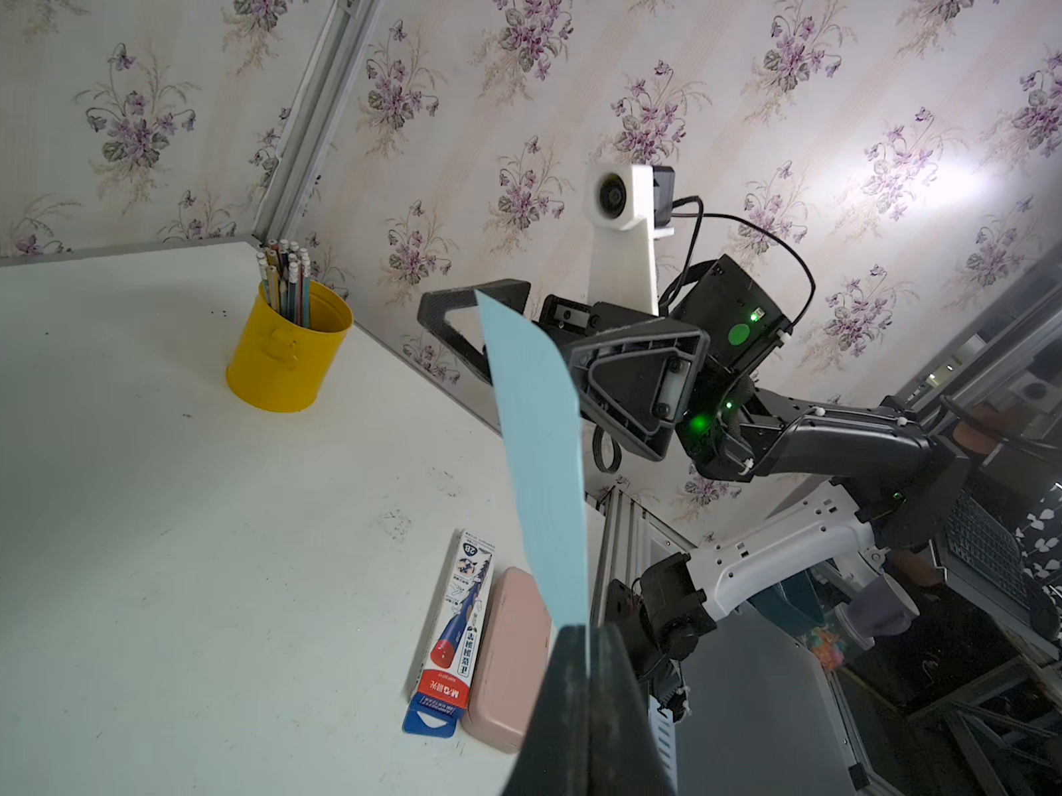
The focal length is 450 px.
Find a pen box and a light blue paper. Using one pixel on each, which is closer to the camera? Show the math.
Pen box: at (439, 700), depth ≈ 39.5 cm
Light blue paper: at (563, 587), depth ≈ 9.4 cm
Comparison: 9.4 < 39.5
Closer: light blue paper
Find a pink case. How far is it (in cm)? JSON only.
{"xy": [519, 625], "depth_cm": 48.7}
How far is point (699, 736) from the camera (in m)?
0.581
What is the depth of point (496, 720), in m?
0.402
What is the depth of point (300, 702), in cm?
34.6
